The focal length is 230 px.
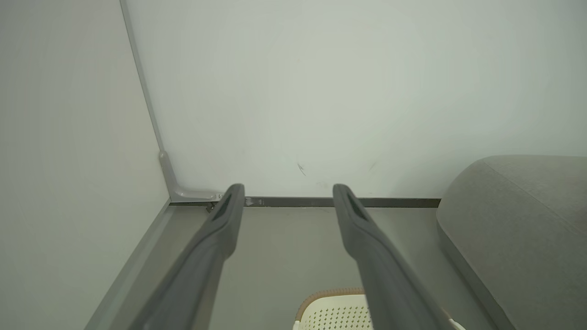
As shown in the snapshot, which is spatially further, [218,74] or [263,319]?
[218,74]

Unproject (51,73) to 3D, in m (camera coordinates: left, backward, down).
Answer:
(0.463, -0.399, -0.166)

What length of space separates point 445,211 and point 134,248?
92.3 centimetres

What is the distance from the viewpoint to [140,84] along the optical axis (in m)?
0.665

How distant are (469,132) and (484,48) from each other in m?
0.276

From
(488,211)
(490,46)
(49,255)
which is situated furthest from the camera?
(490,46)

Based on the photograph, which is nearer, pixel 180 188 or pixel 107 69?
pixel 107 69

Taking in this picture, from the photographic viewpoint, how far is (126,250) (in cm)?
59.8

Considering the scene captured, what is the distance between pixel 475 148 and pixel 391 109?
375 mm

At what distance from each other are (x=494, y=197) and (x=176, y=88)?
91.4cm

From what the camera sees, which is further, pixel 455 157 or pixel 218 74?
pixel 455 157

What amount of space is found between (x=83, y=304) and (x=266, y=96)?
0.687m

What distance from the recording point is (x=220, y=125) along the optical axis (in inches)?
29.80

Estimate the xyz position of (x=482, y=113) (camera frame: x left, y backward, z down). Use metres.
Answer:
(-0.642, -0.737, -0.157)

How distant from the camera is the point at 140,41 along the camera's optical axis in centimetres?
63.2

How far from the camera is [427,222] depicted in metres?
0.841

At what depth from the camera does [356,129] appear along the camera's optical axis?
0.767 metres

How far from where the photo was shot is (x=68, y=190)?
43.7cm

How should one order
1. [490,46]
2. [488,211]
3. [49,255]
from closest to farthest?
1. [49,255]
2. [488,211]
3. [490,46]

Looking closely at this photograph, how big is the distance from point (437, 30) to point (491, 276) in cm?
64.8

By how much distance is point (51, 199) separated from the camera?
0.401m

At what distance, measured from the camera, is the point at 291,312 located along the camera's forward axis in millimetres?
561

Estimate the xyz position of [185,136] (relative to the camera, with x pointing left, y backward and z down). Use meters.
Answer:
(0.373, -0.773, -0.081)
